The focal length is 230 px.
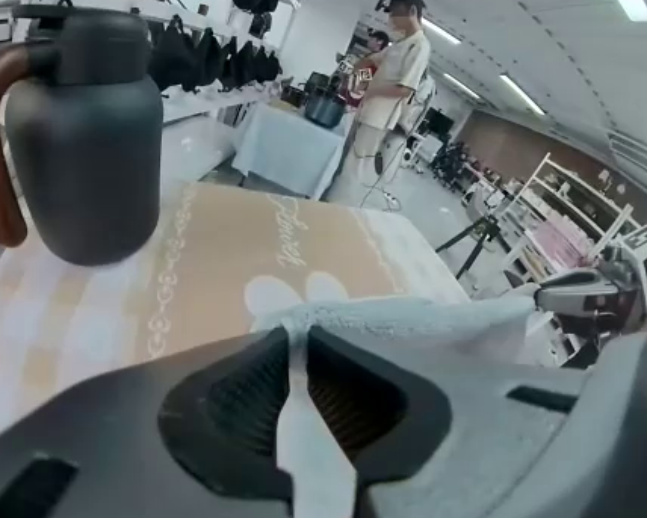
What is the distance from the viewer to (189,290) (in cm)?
20.8

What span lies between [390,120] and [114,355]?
1.58m

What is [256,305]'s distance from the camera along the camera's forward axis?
23.4 cm

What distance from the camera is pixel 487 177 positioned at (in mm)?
4856

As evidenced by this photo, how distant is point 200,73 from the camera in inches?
24.38

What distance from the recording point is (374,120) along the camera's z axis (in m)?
1.26

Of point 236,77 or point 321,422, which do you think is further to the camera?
point 236,77

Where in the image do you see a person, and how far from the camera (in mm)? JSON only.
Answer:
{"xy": [389, 82], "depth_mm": 1082}

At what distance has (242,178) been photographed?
1653mm

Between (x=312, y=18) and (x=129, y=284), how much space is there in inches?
231.82

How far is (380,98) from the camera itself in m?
1.18

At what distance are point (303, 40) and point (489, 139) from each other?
5.09 m

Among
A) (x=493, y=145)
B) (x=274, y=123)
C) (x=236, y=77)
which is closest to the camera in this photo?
(x=236, y=77)

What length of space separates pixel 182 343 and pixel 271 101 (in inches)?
64.50

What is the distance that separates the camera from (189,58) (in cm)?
47.8

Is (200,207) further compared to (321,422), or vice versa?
(200,207)

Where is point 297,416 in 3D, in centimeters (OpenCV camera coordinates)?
(-1.9, 13.4, 18.0)

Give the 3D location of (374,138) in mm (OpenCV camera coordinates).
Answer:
(350, -775, 1354)
